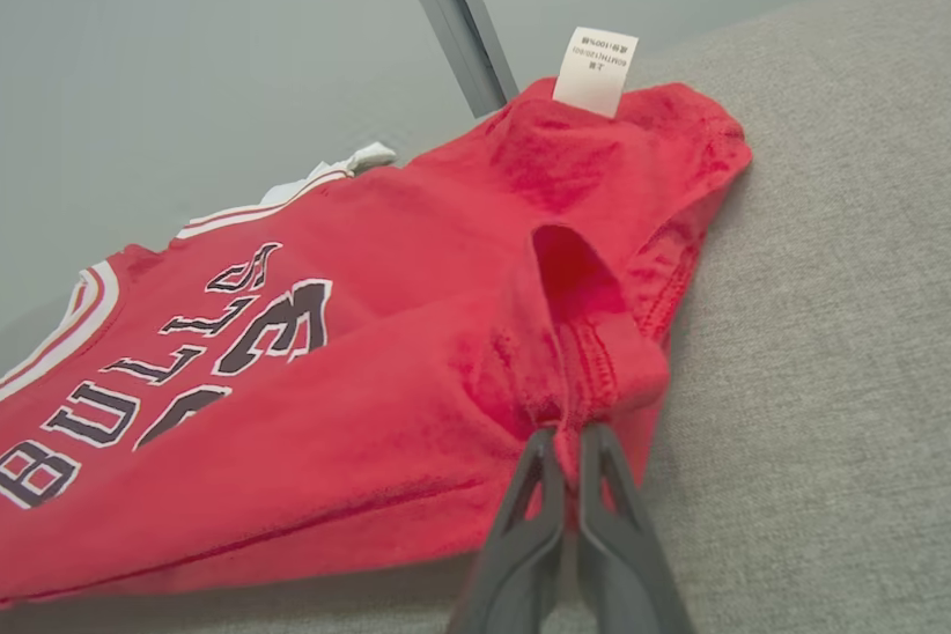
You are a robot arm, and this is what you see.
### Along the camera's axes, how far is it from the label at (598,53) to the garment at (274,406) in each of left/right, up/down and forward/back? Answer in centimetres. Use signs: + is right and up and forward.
(-8.7, -13.2, -7.1)

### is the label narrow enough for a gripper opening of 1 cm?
nope

